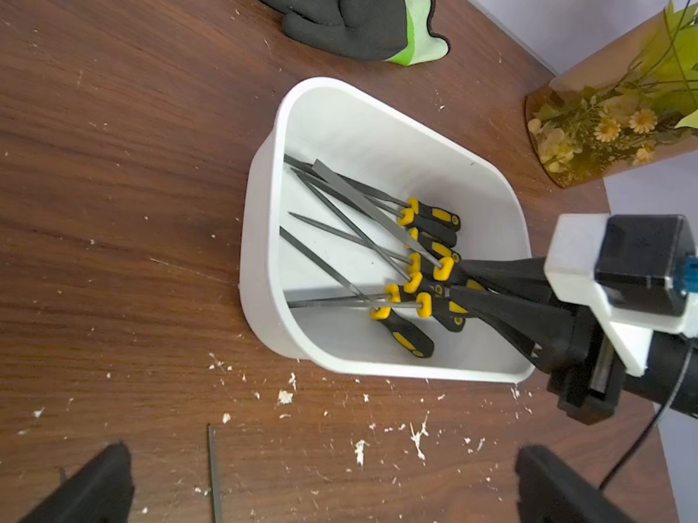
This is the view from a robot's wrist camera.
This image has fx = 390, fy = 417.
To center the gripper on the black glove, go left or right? Right
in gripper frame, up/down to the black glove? Up by 10.0 cm
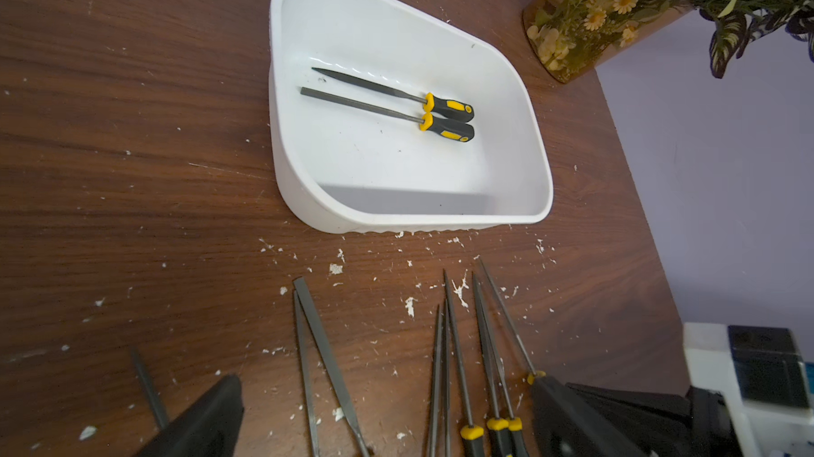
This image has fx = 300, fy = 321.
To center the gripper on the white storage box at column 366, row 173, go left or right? Left
